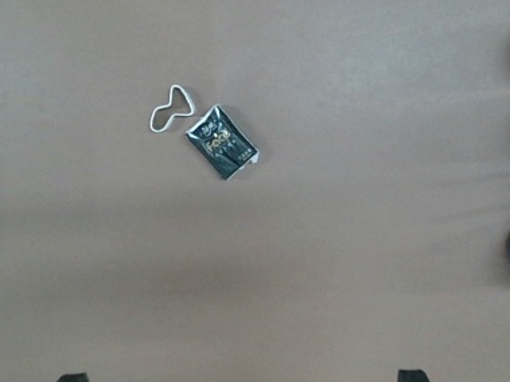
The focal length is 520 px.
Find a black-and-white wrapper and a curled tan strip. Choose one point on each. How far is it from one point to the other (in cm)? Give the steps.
Black-and-white wrapper: pixel (224, 141), depth ≈ 61.0 cm
Curled tan strip: pixel (171, 109), depth ≈ 63.0 cm
Offset in the image plane ≈ 7.8 cm
Depth offset = 63.0 − 61.0 = 2.0 cm
Total distance = √(offset in the image plane² + depth offset²) = √(7.8² + 2.0²) = 8.1 cm
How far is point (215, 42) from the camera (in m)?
0.615
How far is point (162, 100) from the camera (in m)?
0.628
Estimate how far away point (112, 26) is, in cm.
61.7
